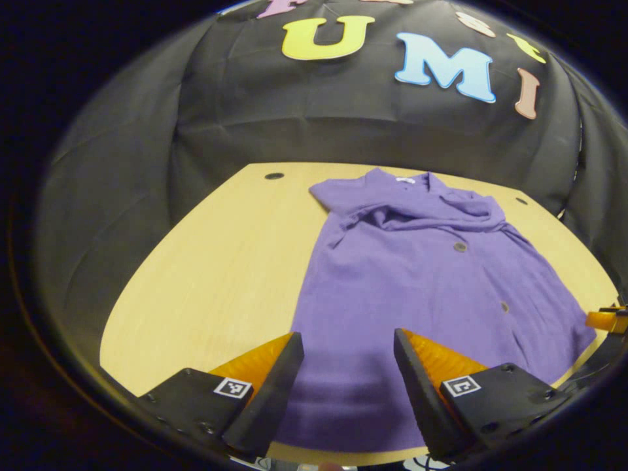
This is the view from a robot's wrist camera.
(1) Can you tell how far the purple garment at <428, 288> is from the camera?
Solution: About 0.247 m from the camera.
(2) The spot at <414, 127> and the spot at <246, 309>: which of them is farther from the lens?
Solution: The spot at <414, 127>, I'd say.
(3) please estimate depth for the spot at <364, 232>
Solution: I'd say 0.357 m.
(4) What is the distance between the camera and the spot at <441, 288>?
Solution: The depth is 0.243 m.
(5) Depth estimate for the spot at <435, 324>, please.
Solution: Roughly 0.200 m from the viewpoint.
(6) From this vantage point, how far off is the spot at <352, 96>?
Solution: Depth: 0.582 m.
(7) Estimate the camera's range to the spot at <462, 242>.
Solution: Estimated at 0.314 m.
